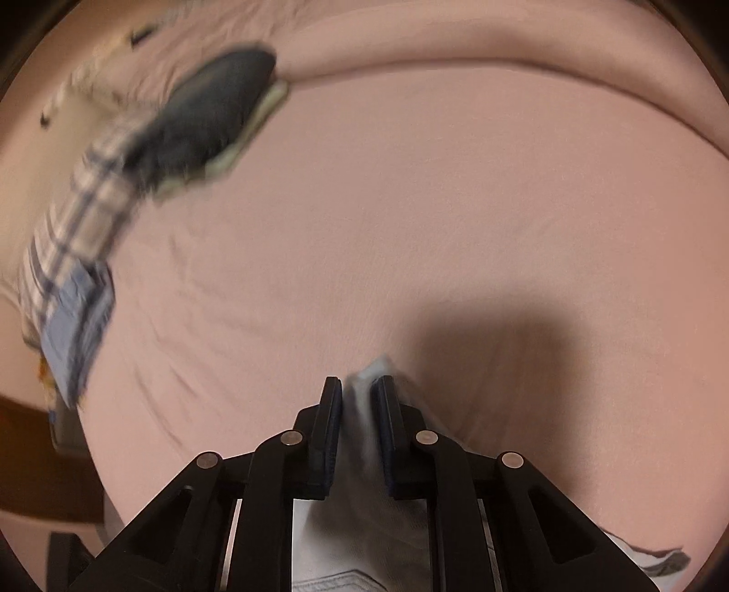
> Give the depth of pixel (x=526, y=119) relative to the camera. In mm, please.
168
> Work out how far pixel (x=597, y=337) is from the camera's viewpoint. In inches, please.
4.2
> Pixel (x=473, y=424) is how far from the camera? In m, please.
0.118
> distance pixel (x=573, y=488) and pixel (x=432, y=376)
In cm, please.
9.9
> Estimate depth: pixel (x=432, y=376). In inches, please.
5.3
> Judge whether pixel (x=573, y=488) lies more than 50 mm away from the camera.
yes
